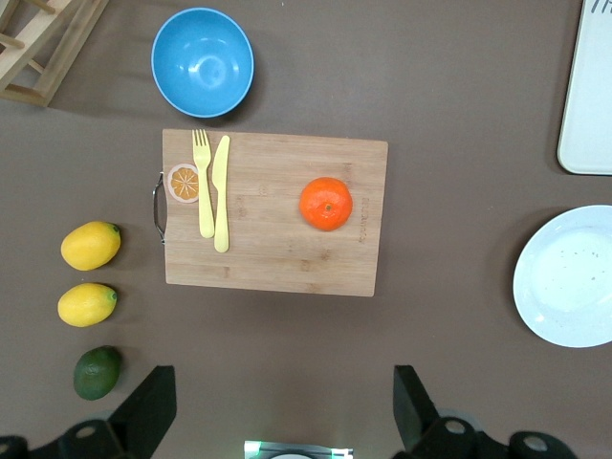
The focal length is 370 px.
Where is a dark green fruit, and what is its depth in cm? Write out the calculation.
Pixel: (98, 365)
Endpoints: (97, 347), (97, 398)
Apparent size = 398 - 347 = 51 px
Physical size: about 7.6 cm
Distance = focal length * physical size / apparent size = 370 * 7.6 / 51 = 55.1 cm
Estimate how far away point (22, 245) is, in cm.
58.1
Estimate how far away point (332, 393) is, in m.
0.625
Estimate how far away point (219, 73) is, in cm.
52.1
